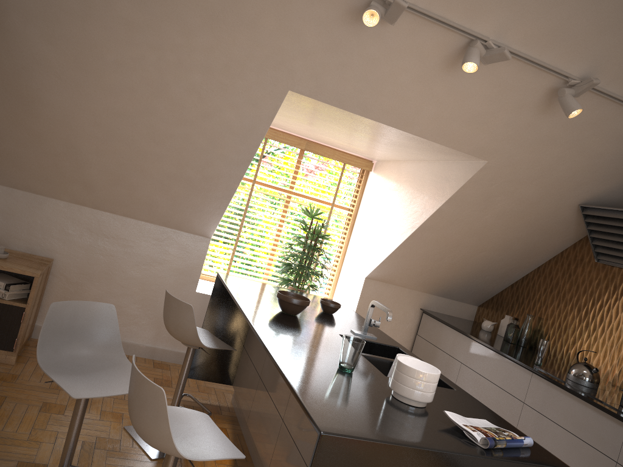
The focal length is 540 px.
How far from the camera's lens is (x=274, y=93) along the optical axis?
3230 millimetres

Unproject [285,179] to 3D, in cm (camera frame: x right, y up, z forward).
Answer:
(-26, 31, 533)

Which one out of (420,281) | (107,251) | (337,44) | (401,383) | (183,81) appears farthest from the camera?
(420,281)

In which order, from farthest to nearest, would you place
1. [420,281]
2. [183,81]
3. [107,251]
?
[420,281] → [107,251] → [183,81]

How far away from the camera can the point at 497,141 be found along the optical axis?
3501mm

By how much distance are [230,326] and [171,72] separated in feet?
6.18

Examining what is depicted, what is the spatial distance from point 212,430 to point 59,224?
2.68 m

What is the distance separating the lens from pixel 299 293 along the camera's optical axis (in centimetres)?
403

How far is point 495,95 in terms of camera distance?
10.5 ft

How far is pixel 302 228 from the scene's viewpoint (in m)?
4.89

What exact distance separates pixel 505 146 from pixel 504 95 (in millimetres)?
449

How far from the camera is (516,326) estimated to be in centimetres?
453

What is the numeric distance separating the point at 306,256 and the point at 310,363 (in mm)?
2612

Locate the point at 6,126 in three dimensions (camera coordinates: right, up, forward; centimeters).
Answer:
(-198, 55, 351)

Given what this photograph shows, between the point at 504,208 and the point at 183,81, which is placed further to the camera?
the point at 504,208

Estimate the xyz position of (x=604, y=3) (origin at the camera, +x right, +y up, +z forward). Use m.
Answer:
(1.47, 1.04, 2.71)

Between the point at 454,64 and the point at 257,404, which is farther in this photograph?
the point at 257,404

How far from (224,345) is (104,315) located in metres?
0.91

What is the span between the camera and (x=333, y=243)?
5400mm

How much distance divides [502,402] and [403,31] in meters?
2.66

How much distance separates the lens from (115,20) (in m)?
2.86

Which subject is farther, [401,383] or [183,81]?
[183,81]

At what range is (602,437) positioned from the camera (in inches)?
120
